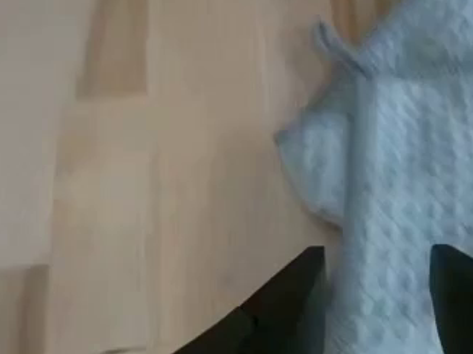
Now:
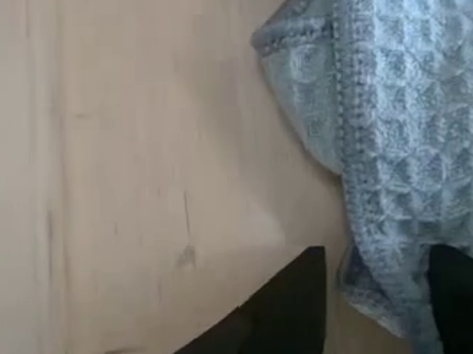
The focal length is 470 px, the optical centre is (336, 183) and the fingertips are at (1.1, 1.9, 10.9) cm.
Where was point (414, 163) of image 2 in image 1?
[395, 230]
